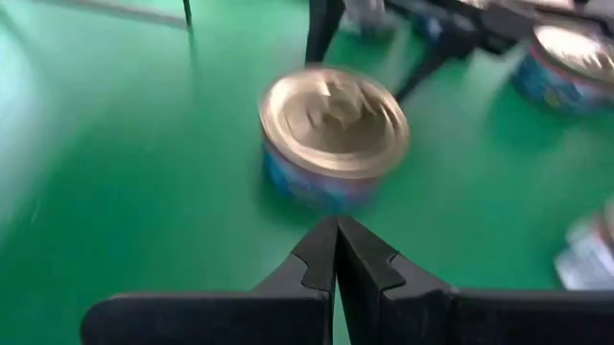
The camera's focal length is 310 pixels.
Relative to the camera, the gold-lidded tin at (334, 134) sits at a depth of 17 centimetres.
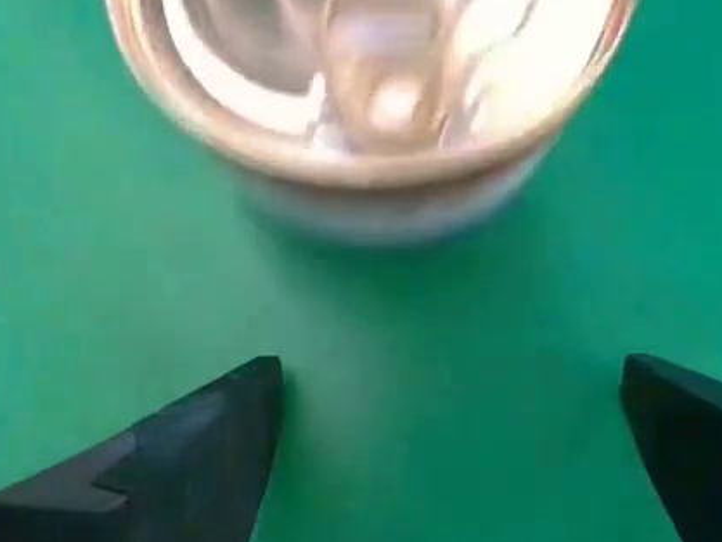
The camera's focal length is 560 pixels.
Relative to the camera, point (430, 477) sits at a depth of 11 centimetres.
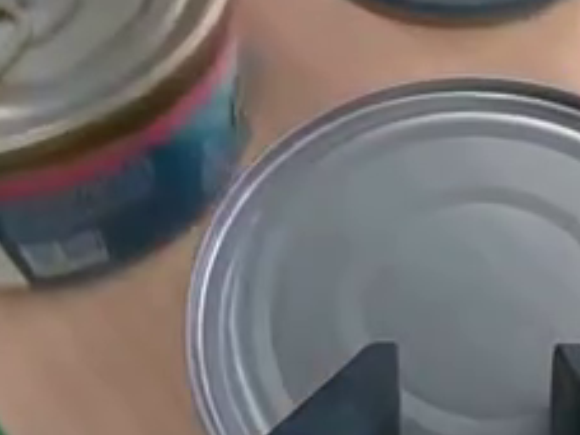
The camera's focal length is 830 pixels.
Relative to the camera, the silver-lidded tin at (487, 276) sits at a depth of 11 centimetres.
